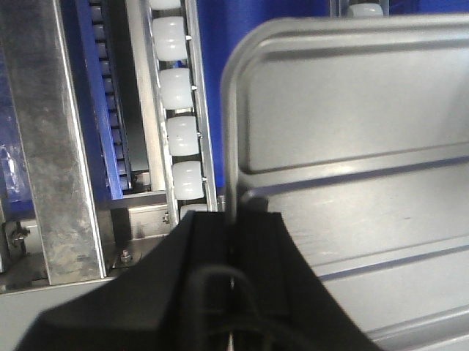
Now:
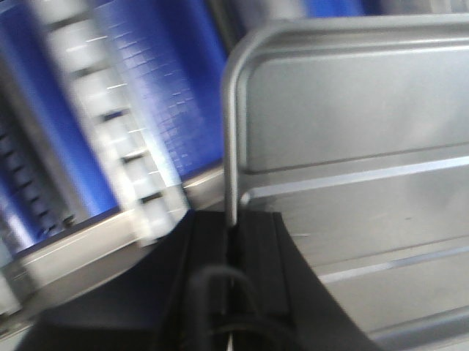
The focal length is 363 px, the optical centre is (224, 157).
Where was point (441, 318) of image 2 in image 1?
[437, 317]
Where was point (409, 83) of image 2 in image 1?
[403, 85]
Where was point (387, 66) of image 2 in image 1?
[381, 68]
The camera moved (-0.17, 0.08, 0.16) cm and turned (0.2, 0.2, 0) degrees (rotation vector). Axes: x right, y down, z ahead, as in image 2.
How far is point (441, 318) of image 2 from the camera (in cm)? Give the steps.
In image 1: (437, 317)
Lens distortion: small
Without the rotation = (437, 317) rotated by (-0.2, -0.2, 0) degrees = (436, 318)
Parallax in x = 436 - 441 = -5 px, too small to triangulate
Estimated depth ≈ 16.9 cm
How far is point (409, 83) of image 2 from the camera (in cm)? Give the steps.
In image 1: (403, 85)
Lens distortion: small
Without the rotation = (403, 85) rotated by (-0.2, -0.2, 0) degrees = (401, 86)
Parallax in x = 401 - 409 = -8 px, too small to triangulate
Estimated depth ≈ 12.1 cm
